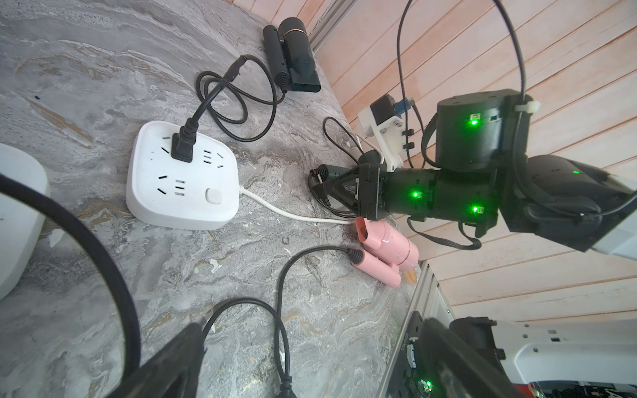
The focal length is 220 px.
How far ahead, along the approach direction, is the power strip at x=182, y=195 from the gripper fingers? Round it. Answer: 0.13 m
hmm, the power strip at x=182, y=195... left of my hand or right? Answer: left
